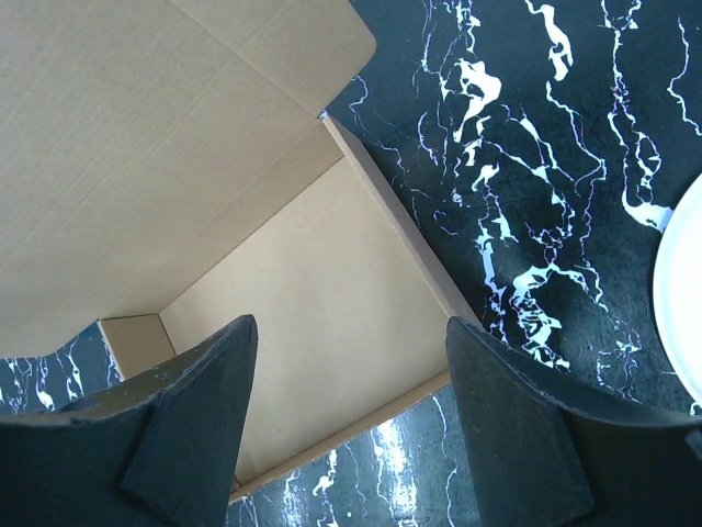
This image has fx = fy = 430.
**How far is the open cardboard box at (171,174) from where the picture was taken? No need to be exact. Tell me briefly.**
Roughly 258 mm from the viewpoint.

